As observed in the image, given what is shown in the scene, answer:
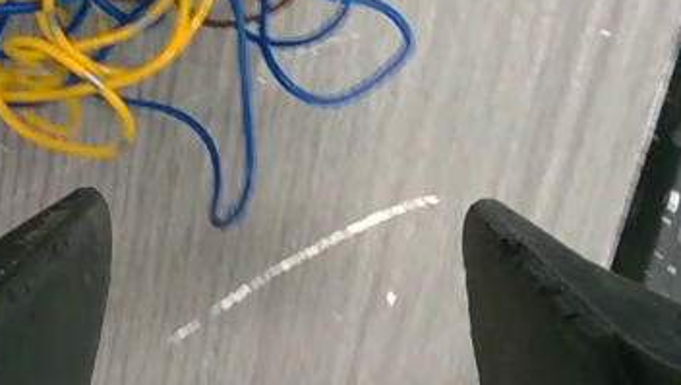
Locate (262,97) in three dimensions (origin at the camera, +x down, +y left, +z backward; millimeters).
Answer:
(-24, 20, -204)

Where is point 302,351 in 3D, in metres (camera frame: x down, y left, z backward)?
(0.043, 0.011, -0.235)

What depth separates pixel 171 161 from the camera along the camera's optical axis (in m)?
0.203

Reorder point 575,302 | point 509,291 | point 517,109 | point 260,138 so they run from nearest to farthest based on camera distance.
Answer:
point 575,302, point 509,291, point 260,138, point 517,109

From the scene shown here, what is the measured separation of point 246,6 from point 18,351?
115 millimetres

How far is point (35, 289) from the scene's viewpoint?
0.106 metres

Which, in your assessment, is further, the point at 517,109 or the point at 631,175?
the point at 631,175

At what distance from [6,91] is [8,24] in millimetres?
15

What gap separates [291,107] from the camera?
20.8 centimetres

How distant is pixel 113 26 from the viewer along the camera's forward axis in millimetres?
182

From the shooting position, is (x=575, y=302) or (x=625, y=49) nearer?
(x=575, y=302)

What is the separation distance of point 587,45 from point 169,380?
14.4 cm

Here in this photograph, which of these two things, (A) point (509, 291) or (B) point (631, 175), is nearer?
(A) point (509, 291)

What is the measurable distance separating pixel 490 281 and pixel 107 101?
0.104m

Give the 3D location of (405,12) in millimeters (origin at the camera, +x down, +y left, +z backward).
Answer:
(-45, -16, -208)

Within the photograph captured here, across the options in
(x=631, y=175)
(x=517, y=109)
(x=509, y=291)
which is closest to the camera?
(x=509, y=291)

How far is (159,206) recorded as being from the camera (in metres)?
0.206

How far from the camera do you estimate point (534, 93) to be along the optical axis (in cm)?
22.9

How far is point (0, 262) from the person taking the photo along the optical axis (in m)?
0.108

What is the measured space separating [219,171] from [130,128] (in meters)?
0.028

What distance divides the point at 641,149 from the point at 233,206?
0.121 meters

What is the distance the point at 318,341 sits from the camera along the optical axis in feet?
0.772

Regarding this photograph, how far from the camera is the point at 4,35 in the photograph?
0.572 feet
